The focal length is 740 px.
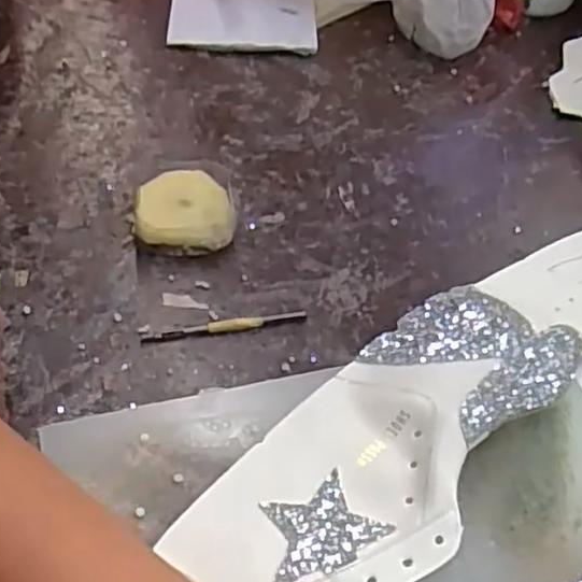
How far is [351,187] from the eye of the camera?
1.763 feet

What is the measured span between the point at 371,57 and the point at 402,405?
0.395 m

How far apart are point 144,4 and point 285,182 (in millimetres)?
256

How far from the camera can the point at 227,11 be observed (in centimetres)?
67.2

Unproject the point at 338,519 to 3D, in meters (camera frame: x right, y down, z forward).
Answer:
(0.020, 0.099, 0.323)

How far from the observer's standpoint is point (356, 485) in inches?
13.11

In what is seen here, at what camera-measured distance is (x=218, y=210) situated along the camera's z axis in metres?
0.478

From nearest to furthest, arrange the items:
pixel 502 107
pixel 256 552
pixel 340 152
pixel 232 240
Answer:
1. pixel 256 552
2. pixel 232 240
3. pixel 340 152
4. pixel 502 107

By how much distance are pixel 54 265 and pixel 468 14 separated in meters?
0.393

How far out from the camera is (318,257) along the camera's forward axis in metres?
0.491

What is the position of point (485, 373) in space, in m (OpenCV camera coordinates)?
(0.091, 0.039, 0.355)

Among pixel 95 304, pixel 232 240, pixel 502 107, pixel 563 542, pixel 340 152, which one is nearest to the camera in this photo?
pixel 563 542

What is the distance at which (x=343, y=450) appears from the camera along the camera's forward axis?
34.2cm

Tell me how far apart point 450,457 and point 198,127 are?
32.6 centimetres

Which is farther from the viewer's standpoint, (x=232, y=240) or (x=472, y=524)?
(x=232, y=240)

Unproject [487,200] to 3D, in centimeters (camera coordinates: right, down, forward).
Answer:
(14.2, -6.5, 55.1)

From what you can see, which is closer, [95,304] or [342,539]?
[342,539]

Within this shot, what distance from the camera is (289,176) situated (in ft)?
1.768

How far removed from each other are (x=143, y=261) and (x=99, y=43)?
255mm

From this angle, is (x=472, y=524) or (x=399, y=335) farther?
(x=399, y=335)

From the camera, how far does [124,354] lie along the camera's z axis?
1.393 feet

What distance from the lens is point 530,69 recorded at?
670 millimetres

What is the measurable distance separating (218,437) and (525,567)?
0.480 feet
